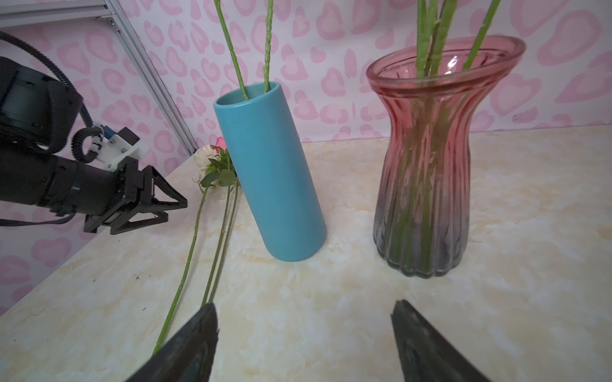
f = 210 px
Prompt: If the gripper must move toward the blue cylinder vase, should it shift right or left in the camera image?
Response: Left

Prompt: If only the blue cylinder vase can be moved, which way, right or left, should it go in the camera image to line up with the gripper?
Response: Right

